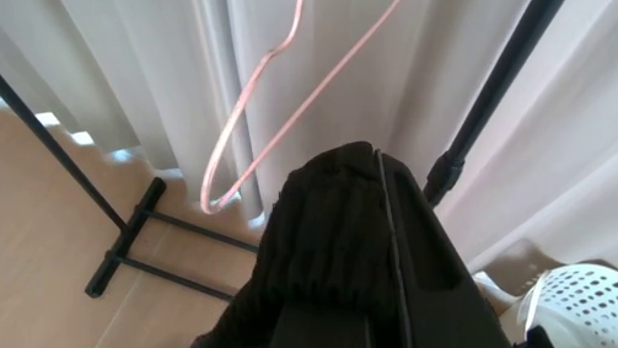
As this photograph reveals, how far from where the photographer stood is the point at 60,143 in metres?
1.475

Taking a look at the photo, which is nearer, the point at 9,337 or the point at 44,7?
the point at 44,7

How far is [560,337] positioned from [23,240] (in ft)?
5.369

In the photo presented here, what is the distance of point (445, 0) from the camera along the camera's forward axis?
0.539 meters

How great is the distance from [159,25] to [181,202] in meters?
0.712

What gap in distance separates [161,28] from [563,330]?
1.297 m

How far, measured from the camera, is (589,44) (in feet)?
1.685

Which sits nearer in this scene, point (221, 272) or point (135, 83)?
point (135, 83)

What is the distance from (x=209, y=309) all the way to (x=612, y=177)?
104.2 centimetres

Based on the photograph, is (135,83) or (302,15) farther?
(135,83)

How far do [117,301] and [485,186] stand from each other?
41.46 inches

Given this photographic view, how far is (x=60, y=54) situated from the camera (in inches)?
41.30

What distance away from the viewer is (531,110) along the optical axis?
2.125ft

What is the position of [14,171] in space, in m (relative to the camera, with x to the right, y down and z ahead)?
(-0.987, -0.007, 1.397)

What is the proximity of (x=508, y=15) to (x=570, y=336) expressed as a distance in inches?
41.36

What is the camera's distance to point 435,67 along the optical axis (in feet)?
2.044

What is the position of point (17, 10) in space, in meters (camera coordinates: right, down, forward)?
(-0.642, -0.361, 0.929)

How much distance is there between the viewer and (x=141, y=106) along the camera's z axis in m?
1.077

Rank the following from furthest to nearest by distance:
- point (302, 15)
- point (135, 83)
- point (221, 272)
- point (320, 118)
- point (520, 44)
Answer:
point (221, 272), point (135, 83), point (320, 118), point (302, 15), point (520, 44)

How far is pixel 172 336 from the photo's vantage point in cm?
113.3

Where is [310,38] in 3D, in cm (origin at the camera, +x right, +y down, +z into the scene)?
(0.3, -22.9, 68.5)

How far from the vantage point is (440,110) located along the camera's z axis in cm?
66.1

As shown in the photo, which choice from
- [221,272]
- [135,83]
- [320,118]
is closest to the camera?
[320,118]
